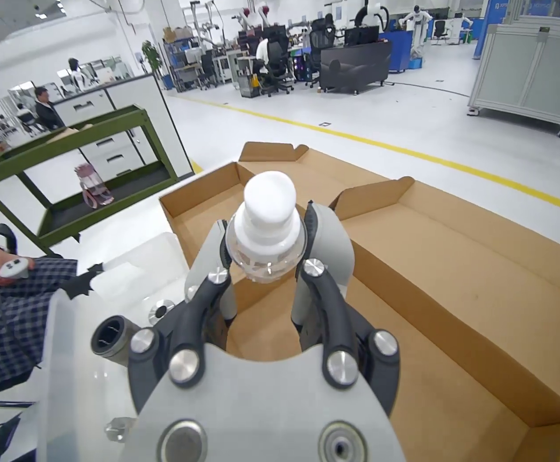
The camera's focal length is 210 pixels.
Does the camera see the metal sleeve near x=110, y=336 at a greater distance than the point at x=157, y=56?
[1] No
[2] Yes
[1]
